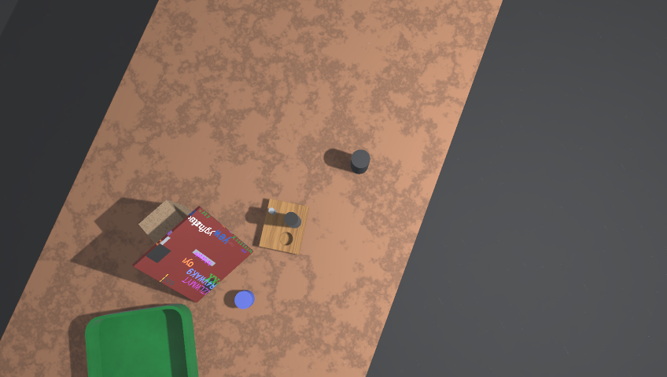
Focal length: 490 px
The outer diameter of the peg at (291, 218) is 2.1 cm.
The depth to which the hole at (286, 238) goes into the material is 0.9 cm.
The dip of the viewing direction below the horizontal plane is 82 degrees.
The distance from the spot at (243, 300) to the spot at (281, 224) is 13.2 cm.
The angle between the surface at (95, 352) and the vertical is 0 degrees.
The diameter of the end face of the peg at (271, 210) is 0.9 cm.
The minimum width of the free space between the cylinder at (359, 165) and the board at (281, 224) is 9.4 cm.
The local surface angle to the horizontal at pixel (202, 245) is 56 degrees.
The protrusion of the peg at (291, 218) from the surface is 6.2 cm.
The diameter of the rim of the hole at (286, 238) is 2.2 cm.
